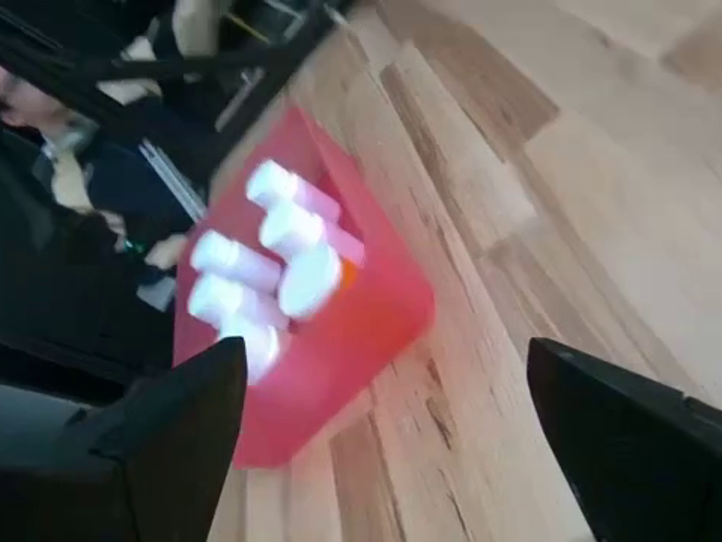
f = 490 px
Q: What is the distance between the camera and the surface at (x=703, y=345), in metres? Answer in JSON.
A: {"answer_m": 0.178}
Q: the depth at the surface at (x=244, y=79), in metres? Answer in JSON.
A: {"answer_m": 0.750}
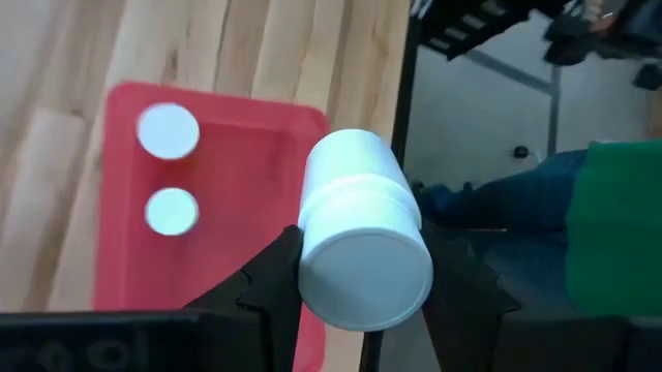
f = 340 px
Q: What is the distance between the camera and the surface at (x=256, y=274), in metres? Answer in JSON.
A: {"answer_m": 0.072}
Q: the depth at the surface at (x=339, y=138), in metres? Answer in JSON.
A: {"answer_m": 0.132}
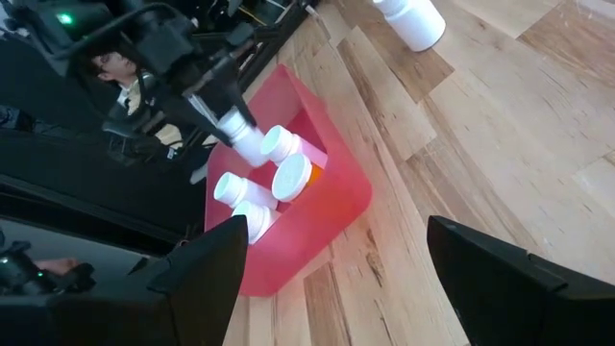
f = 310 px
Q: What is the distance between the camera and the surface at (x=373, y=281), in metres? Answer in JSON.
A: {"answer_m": 0.241}
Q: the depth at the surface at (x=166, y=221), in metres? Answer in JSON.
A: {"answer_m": 2.731}
